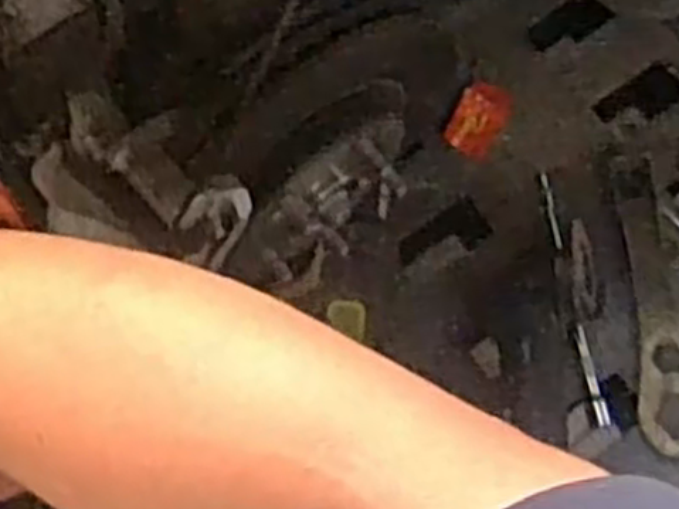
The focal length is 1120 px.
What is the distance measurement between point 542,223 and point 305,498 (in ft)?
2.977

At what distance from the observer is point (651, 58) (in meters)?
1.283

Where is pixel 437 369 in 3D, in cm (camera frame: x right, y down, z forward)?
(10.0, 11.8, 113.9)

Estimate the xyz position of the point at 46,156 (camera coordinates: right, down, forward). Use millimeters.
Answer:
(-192, -64, 741)

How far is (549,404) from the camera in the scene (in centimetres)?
110.1

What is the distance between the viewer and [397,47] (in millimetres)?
1177

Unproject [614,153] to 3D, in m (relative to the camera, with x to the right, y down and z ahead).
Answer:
(0.310, -0.113, 1.250)

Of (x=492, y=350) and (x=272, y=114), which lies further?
(x=492, y=350)

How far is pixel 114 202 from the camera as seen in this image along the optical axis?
70.5 centimetres

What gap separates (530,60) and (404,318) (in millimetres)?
335

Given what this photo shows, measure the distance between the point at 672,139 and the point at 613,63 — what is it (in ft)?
0.365

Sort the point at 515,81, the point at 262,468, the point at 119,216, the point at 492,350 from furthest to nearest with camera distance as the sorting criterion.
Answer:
the point at 515,81, the point at 492,350, the point at 119,216, the point at 262,468

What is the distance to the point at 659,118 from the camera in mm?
1272

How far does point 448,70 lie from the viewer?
1.221m

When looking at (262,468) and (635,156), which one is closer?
(262,468)

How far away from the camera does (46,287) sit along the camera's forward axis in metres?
0.350

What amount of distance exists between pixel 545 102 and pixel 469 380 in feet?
1.099

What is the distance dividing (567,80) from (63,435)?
102.0 cm

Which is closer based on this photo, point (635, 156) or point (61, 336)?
point (61, 336)

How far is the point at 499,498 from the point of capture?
0.309m

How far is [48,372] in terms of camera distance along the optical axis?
0.336 m

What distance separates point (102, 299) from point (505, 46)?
3.163 ft

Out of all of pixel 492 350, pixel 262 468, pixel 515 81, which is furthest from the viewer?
pixel 515 81
